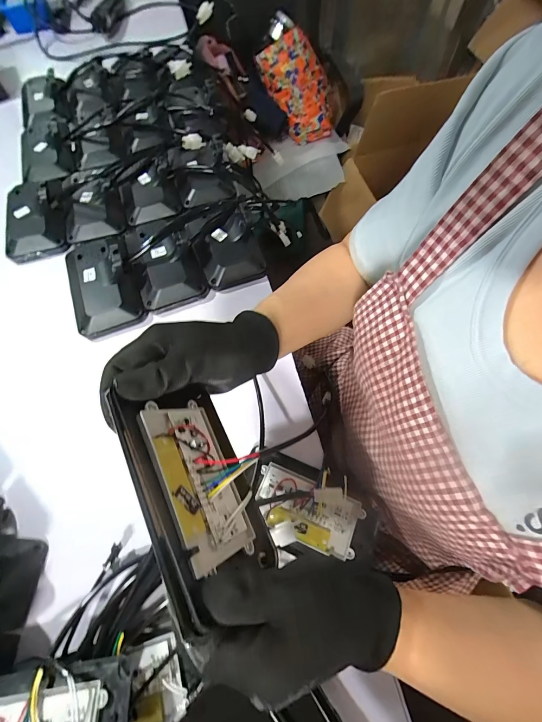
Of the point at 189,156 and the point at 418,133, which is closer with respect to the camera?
the point at 189,156

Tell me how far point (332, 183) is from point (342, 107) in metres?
0.226

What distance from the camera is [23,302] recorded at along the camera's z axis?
47.2cm

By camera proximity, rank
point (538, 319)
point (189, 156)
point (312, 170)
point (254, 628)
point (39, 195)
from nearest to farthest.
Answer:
point (254, 628)
point (538, 319)
point (39, 195)
point (189, 156)
point (312, 170)

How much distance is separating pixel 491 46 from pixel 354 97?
26.87 inches

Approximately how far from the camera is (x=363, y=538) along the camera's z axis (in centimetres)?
32.6

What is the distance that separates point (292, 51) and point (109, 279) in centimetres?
92.7

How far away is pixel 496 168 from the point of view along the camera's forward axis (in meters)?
0.194

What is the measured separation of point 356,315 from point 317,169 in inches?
38.06

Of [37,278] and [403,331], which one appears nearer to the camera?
[403,331]

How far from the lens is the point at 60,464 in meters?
0.378

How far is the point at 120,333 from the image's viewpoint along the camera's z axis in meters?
0.438

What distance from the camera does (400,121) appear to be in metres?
1.011

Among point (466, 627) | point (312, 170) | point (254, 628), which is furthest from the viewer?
point (312, 170)

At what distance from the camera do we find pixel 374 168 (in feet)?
3.734

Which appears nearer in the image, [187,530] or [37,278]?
[187,530]

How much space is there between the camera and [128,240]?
1.633ft

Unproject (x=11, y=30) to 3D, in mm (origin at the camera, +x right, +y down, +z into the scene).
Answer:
(-661, -843, 817)

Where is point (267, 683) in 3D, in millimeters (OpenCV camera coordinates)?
(-2, 167, 160)

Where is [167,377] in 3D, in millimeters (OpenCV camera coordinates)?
(-73, 12, 223)

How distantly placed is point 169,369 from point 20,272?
1.437 feet

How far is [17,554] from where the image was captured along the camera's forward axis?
1.053 feet

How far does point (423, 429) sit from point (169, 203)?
0.494m
